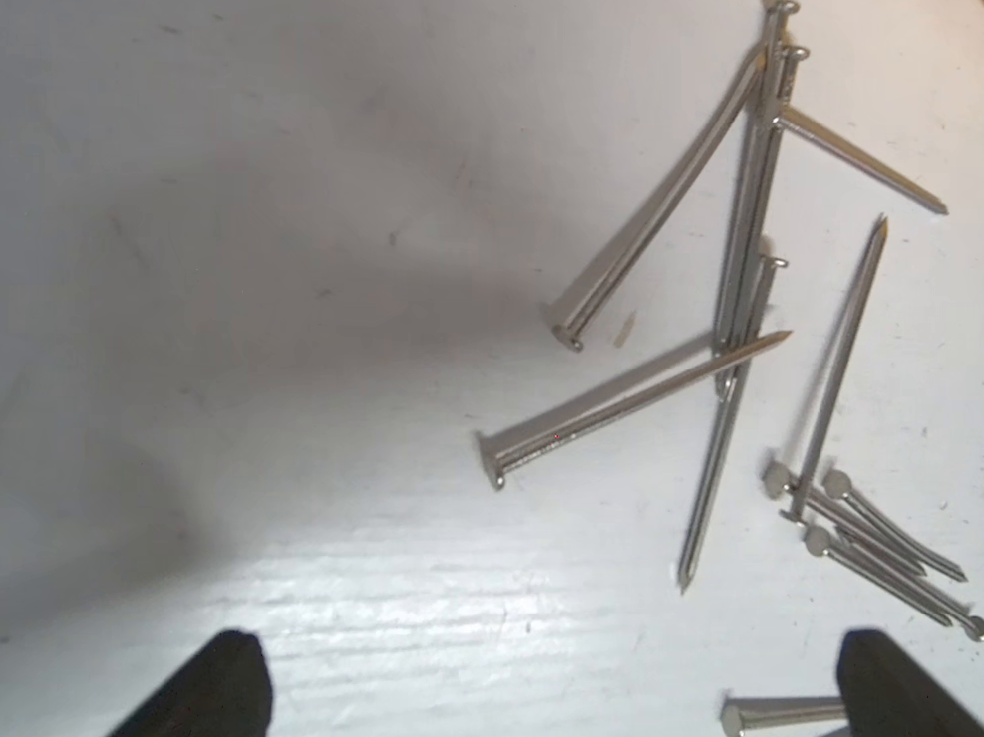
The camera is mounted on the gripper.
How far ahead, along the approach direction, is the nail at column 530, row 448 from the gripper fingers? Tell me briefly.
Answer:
Still 0.041 meters.
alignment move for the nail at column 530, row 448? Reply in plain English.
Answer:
0.005 meters to the left and 0.001 meters up, then it's aligned.
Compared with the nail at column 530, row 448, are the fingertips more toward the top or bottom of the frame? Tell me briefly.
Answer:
The fingertips are closer to the bottom edge than the nail at column 530, row 448.
